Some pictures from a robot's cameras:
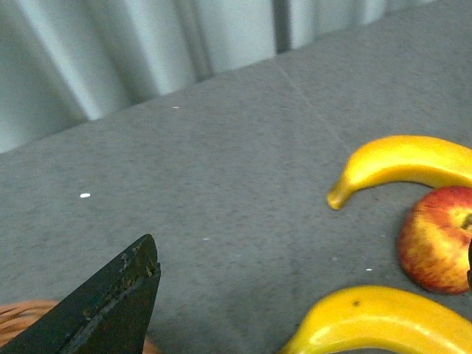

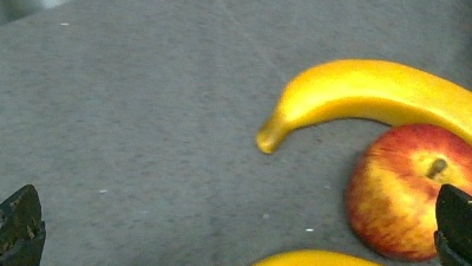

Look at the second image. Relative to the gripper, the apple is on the right.
